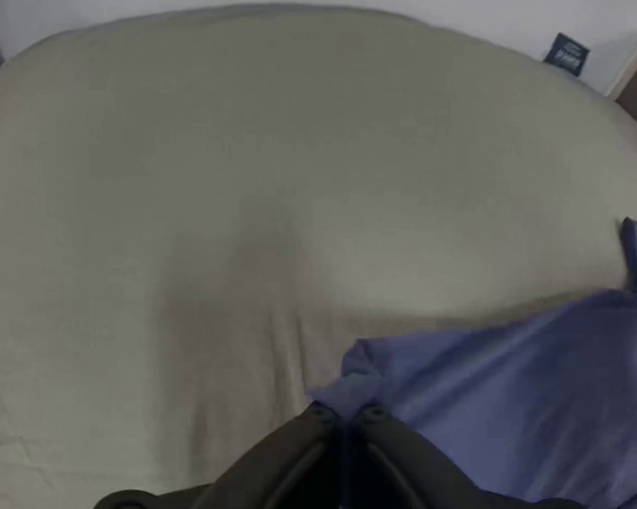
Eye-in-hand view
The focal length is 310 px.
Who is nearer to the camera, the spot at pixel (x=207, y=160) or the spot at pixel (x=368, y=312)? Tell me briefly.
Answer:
The spot at pixel (x=368, y=312), I think.
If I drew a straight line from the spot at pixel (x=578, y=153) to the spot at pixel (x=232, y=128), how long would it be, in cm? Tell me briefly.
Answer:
Roughly 54.8 centimetres in a straight line.
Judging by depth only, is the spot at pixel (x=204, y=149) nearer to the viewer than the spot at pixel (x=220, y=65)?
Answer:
Yes
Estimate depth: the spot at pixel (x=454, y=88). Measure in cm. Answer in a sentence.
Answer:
The spot at pixel (x=454, y=88) sits about 41.7 centimetres away.
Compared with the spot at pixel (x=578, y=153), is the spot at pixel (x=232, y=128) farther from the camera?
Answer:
No
